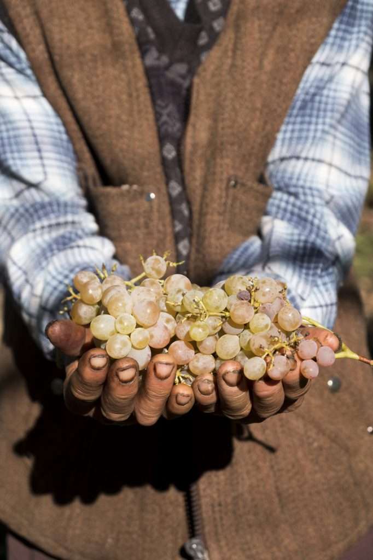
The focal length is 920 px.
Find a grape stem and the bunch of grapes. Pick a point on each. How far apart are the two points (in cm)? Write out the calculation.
Grape stem: at (344, 346), depth ≈ 68.3 cm
Bunch of grapes: at (196, 321), depth ≈ 64.7 cm
Gap across the image ≈ 11.2 cm
Depth gap = 68.3 − 64.7 = 3.6 cm
Straight-line distance = √(gap across the image² + depth gap²) = √(11.2² + 3.6²) = 11.8 cm
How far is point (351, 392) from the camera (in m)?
0.902
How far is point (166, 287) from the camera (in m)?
0.665
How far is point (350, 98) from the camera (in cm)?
89.7
